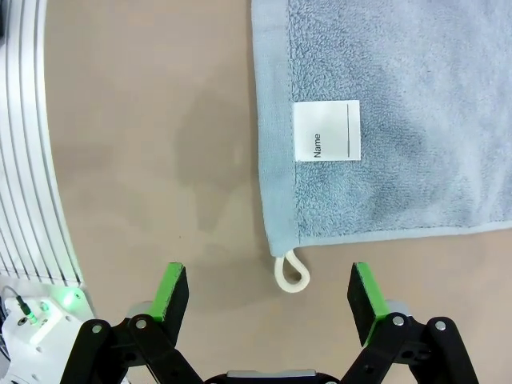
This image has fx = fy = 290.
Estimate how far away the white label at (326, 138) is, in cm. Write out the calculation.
Real size ≈ 3.2 cm
Edges: (326, 100), (327, 160)
Size in pixels = sqrt((327 - 326)^2 + (160 - 100)^2) = 60 px
Distance = focal length * real size / size in pixels = 290 * 3.2 / 60 = 15.5 cm
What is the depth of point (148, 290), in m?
0.184
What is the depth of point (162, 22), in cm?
12.7
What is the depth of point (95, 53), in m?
0.131
